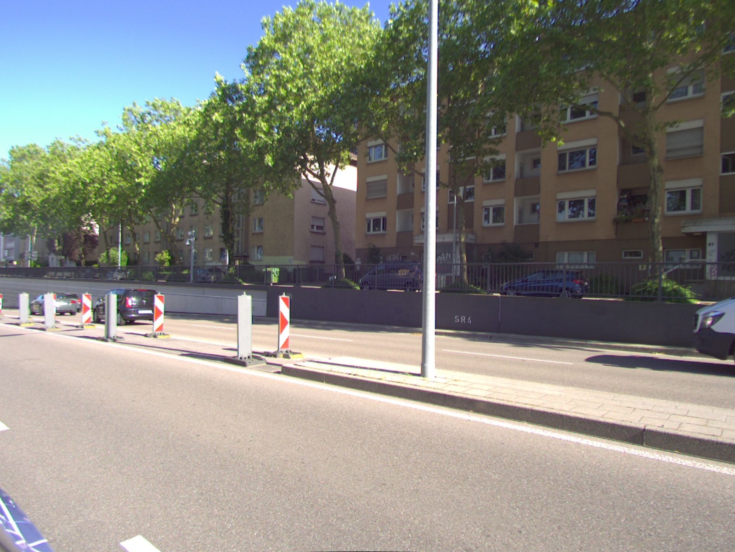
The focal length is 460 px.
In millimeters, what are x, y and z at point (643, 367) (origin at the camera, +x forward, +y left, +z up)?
(8659, -5194, -1662)

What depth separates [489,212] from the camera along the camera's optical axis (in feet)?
96.8

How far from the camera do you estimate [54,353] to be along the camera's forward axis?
32.9 ft

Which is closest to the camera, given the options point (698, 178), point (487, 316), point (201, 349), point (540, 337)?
point (201, 349)

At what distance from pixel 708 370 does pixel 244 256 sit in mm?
42405

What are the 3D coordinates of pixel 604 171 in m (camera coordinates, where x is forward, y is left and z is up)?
(24.82, -12.82, 5.46)

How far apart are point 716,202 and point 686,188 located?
1.43 m

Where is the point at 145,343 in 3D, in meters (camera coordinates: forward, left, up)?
(11.37, 5.51, -1.63)

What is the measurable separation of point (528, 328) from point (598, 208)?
822 inches

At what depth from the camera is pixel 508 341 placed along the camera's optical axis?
523 inches

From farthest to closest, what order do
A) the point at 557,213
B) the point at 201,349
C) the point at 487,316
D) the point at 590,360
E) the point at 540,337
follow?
the point at 557,213
the point at 487,316
the point at 540,337
the point at 201,349
the point at 590,360

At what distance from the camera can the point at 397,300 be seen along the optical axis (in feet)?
55.9

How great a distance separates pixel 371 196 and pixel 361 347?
2590 cm

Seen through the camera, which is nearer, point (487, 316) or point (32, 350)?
point (32, 350)

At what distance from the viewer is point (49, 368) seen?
8.09 meters

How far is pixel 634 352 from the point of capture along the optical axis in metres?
11.1

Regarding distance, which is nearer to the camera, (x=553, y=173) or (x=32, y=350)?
(x=32, y=350)

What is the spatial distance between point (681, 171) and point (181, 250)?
5093cm

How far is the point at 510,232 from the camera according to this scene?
92.9 ft

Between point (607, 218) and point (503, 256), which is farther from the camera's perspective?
point (503, 256)

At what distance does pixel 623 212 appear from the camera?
24.3 m

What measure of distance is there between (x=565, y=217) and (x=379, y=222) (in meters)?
13.4

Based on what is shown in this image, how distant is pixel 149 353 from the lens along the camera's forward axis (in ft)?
31.2
